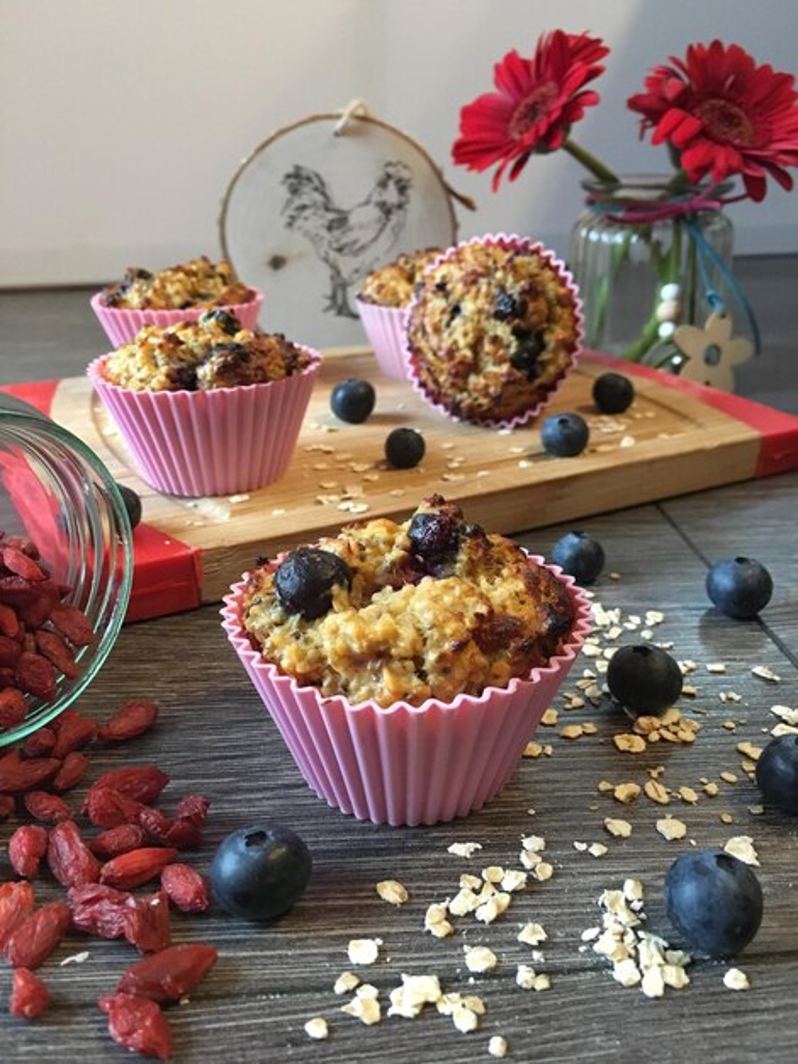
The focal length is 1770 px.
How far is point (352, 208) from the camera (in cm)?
66.8
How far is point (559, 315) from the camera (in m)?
0.544
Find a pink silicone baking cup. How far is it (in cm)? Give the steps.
Location: (406, 736)
Endpoints: (280, 733), (539, 723)
Apparent size = √((539 − 280)² + (733 − 723)²) = 259 px
True size ≈ 5.1 cm
Depth = focal length × true size ÷ apparent size = 1770 × 5.1 ÷ 259 = 34.9 cm
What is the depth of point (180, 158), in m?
0.857
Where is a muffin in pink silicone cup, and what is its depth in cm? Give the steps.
Location: (406, 660)
Endpoints: (247, 670), (579, 646)
Apparent size = √((579 − 247)² + (670 − 646)²) = 333 px
True size ≈ 6.6 cm
Depth = focal length × true size ÷ apparent size = 1770 × 6.6 ÷ 333 = 35.1 cm
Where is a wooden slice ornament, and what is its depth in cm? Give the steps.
Location: (331, 220)
Endpoints: (260, 322), (410, 138)
Apparent size = √((410 − 260)² + (322 − 138)²) = 237 px
True size ≈ 8.9 cm
Depth = focal length × true size ÷ apparent size = 1770 × 8.9 ÷ 237 = 66.5 cm
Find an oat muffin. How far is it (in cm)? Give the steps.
Location: (408, 609)
Endpoints: (241, 616), (571, 605)
Apparent size = √((571 − 241)² + (616 − 605)²) = 330 px
True size ≈ 6.6 cm
Depth = focal length × true size ÷ apparent size = 1770 × 6.6 ÷ 330 = 35.4 cm
